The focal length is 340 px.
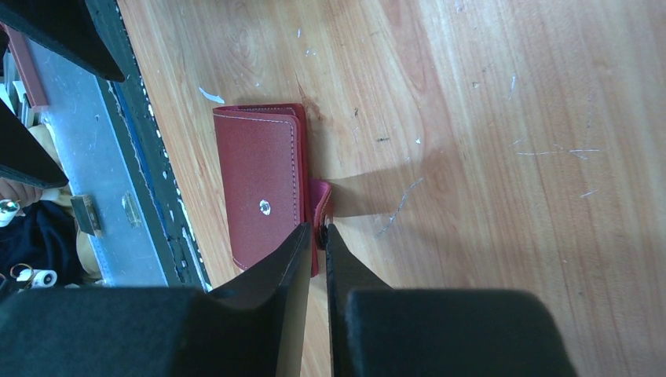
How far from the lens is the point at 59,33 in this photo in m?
0.142

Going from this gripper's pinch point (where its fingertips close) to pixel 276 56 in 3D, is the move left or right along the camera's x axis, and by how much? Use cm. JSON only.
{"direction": "left", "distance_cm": 2.3}

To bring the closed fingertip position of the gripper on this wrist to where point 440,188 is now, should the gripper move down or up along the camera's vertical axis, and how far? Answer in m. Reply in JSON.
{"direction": "up", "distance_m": 0.019}

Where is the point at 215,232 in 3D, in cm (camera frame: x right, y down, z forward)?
(-9.9, 3.9, 29.1)

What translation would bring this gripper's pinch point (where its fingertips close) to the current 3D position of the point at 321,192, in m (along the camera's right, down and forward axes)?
(0.002, -0.016, 0.027)

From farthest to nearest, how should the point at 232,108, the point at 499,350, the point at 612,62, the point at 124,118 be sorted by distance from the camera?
the point at 124,118
the point at 232,108
the point at 612,62
the point at 499,350

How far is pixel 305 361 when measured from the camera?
9.67 inches

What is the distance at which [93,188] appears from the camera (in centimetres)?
56.2

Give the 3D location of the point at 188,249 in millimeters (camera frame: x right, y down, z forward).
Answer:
(-146, 65, 348)

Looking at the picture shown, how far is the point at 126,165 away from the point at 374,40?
14.71 inches

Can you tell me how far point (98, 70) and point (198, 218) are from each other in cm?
18.0

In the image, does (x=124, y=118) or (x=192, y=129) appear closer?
(x=192, y=129)

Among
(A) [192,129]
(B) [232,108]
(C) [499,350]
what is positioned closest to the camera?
(C) [499,350]

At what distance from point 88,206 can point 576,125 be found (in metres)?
0.702

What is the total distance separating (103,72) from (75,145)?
21.02 inches

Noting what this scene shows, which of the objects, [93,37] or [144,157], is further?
[144,157]

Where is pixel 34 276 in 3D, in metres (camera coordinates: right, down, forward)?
(-0.798, 0.241, 0.902)

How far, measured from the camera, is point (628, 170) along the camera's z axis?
96mm

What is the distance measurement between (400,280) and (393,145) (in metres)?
0.066

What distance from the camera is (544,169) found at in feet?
0.362

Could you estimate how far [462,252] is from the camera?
5.45 inches

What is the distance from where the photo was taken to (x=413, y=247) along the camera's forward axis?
0.155 meters

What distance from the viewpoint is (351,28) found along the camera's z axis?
146 mm

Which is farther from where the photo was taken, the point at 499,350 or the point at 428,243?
the point at 428,243

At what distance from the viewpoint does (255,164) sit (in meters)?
0.189

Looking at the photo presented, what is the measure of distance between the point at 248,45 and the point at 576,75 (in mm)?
163

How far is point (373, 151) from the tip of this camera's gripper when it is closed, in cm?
4.4
